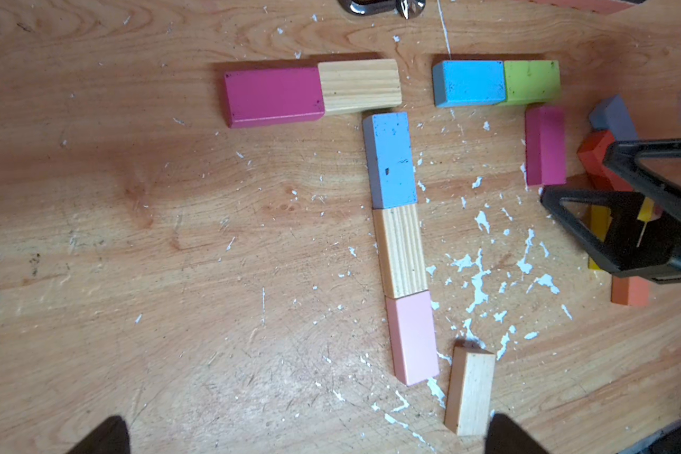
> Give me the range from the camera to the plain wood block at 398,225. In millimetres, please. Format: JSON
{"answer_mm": 248}
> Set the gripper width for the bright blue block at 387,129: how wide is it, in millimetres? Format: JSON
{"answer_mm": 31}
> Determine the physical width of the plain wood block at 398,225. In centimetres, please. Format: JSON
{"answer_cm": 3.2}
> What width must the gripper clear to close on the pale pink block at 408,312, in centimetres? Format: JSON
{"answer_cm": 3.3}
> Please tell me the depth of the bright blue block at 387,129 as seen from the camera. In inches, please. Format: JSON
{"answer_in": 9.6}
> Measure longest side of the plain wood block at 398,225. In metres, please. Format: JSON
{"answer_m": 0.059}
